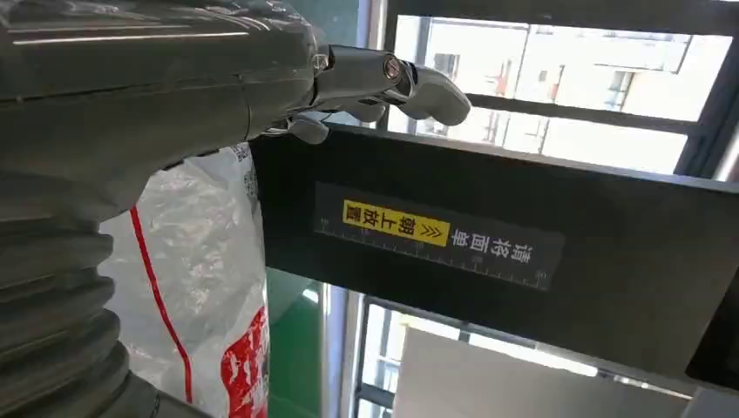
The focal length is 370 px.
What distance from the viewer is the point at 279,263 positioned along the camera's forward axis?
333 millimetres

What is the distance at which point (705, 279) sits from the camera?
0.227 m

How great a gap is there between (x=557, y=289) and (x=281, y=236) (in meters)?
0.220

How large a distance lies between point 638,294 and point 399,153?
18.5 centimetres

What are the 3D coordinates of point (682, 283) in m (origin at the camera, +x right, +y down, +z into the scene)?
(0.193, 0.046, 0.232)

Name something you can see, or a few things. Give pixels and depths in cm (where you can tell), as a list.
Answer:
- scanner post (488,245): 26.9 cm
- parcel (205,286)

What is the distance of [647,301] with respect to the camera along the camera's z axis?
0.242 m

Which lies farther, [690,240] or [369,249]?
[369,249]

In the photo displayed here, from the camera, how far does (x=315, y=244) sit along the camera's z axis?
31.6cm

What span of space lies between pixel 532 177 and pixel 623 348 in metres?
0.137

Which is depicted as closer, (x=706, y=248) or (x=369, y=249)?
(x=706, y=248)

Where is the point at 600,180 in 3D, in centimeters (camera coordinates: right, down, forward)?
(14.1, -1.9, 23.3)

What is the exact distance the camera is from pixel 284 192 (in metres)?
0.310

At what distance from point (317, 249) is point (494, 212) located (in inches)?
5.78

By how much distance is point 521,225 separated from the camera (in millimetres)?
257

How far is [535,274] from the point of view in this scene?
26.3 cm

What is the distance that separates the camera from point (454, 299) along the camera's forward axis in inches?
11.50
